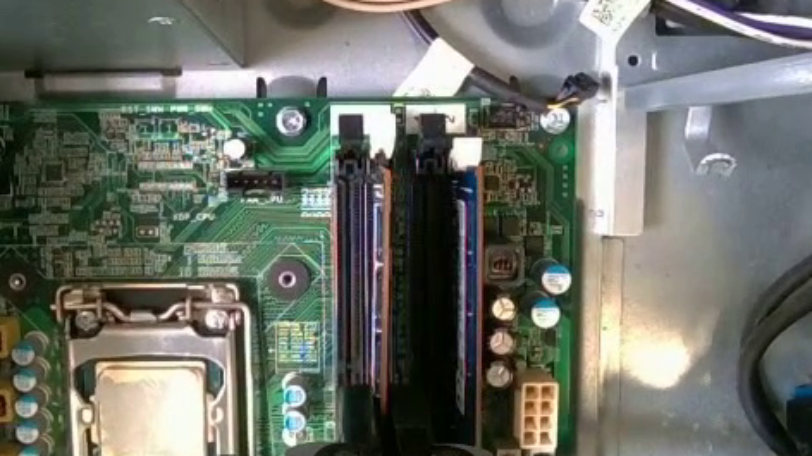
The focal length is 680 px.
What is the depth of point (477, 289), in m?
0.160
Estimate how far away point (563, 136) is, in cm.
18.7
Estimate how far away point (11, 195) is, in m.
0.185
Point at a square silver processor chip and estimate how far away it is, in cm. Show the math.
Location: (148, 431)
Edge pixels: (95, 419), (207, 419)
Size in pixels = 207 - 95 = 112 px
True size: about 3.1 cm
Distance from the camera = focal length * true size / size in pixels = 680 * 3.1 / 112 = 18.8 cm
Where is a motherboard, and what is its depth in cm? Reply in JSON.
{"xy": [49, 305], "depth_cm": 18.8}
